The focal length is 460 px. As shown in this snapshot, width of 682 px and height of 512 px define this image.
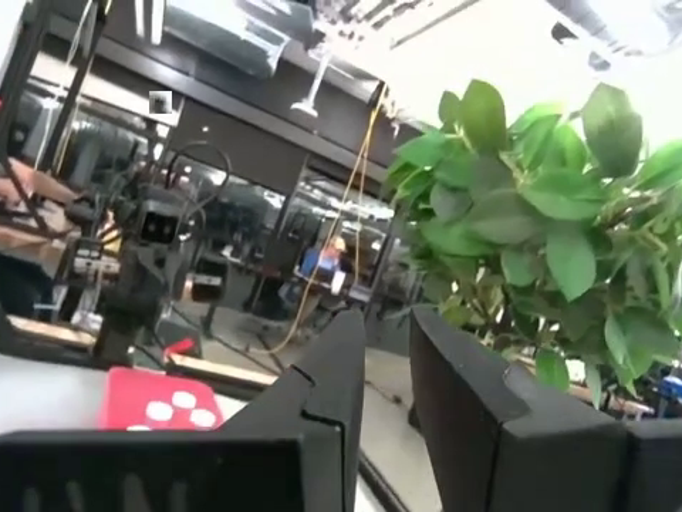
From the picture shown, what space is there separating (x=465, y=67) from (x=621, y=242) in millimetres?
4184

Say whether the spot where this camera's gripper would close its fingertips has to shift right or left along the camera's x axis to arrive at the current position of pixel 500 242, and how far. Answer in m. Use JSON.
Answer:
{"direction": "right", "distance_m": 0.066}

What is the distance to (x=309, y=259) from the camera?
4.762 metres

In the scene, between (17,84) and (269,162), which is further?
(269,162)

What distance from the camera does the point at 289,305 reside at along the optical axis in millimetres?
4870

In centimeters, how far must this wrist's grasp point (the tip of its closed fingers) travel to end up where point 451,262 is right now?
16.2

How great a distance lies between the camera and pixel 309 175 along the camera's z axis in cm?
488.2

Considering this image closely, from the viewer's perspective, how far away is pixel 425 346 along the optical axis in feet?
0.302

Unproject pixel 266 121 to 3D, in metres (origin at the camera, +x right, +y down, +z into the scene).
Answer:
(-0.743, -1.345, 4.690)

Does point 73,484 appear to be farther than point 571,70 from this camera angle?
No

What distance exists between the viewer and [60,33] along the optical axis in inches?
143.17

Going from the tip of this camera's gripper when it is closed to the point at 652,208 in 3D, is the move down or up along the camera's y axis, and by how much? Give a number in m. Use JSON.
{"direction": "up", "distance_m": 0.040}

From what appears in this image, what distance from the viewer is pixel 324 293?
4860mm

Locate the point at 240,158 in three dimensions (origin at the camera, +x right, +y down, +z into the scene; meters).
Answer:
(-0.989, -0.965, 4.652)

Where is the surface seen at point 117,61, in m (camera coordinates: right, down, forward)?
(-2.031, -1.763, 4.259)

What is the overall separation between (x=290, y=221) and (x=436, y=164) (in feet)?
15.163

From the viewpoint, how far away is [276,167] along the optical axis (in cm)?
476.2

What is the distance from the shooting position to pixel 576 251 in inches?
8.58

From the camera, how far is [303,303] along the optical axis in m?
4.848

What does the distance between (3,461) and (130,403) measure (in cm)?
54.0

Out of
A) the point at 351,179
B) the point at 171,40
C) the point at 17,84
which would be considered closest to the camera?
the point at 17,84

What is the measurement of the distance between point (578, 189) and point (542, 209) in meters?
0.024

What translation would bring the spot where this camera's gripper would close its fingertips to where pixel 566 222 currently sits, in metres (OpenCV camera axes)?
(0.095, -0.034, 0.112)

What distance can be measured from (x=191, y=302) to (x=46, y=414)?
201mm

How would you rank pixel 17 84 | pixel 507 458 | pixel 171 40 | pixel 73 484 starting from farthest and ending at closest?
pixel 171 40, pixel 17 84, pixel 507 458, pixel 73 484

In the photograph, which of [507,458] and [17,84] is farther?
[17,84]

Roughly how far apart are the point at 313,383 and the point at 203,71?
16.209 feet
